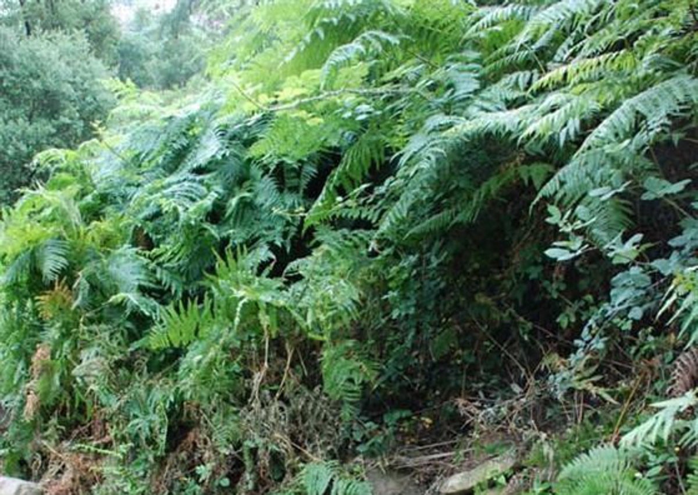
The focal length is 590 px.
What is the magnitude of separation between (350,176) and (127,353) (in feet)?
4.09

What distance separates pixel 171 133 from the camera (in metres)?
2.94

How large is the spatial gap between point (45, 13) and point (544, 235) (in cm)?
919

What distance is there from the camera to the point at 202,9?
26.1 feet

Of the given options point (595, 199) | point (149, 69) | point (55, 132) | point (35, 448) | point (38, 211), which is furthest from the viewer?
point (149, 69)

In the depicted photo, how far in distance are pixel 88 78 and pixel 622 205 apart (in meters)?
6.97

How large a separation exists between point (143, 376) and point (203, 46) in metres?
7.55

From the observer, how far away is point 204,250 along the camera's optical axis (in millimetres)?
2648

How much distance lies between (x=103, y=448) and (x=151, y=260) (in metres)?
0.84

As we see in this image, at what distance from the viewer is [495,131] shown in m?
1.63

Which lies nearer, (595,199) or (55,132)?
(595,199)

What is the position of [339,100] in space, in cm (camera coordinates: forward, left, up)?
(210, 3, 52)

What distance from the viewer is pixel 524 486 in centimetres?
142

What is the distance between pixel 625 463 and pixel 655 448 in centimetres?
8

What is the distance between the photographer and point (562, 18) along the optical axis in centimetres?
168

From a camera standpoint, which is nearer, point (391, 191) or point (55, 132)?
point (391, 191)

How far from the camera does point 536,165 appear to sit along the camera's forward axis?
1.70 meters

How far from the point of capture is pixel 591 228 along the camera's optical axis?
4.84 feet

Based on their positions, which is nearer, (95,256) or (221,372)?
(221,372)

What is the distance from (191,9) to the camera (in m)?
10.8

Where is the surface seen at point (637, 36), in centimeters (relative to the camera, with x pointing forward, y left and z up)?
(177, -87, 63)

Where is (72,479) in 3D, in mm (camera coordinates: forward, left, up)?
(2344, 1102, -922)

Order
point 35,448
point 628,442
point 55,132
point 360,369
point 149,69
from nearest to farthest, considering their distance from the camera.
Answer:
point 628,442, point 360,369, point 35,448, point 55,132, point 149,69
